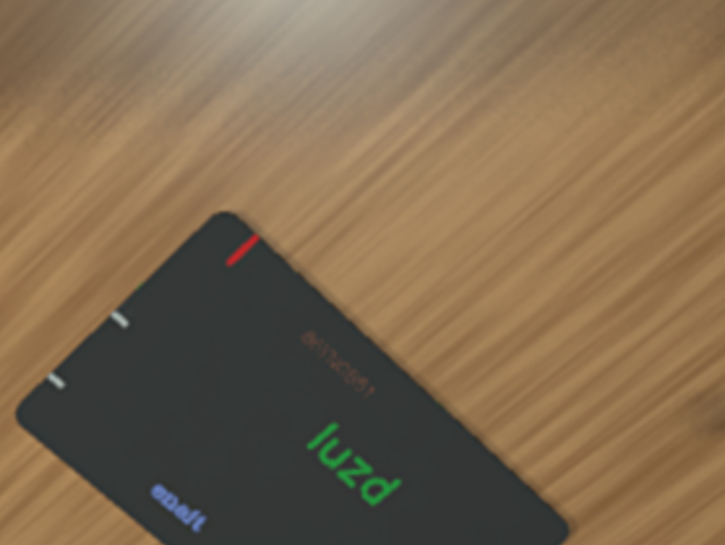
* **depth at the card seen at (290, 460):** 21.0 cm
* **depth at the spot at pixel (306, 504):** 21.3 cm
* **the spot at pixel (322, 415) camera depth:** 20.7 cm
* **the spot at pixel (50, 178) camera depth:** 19.0 cm
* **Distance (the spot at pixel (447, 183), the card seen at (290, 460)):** 5.6 cm
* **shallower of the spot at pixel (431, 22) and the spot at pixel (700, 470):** the spot at pixel (431, 22)
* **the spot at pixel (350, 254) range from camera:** 19.7 cm
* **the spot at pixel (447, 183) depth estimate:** 19.3 cm
